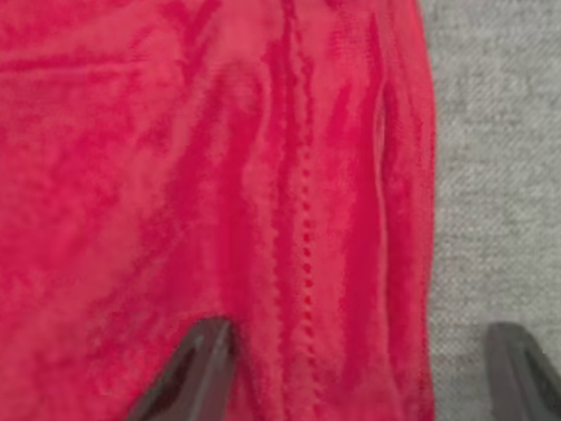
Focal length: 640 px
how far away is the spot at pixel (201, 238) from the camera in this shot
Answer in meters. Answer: Approximately 0.103 m.
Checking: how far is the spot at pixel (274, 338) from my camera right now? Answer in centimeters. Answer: Roughly 9.5 cm from the viewpoint.
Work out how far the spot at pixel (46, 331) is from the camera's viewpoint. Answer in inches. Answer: The spot at pixel (46, 331) sits about 4.2 in away.
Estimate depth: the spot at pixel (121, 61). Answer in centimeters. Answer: Around 11.1 cm.
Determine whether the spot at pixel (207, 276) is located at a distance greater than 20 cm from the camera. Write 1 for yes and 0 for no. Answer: 0
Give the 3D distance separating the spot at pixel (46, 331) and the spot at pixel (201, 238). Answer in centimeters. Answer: It's about 3.1 cm.
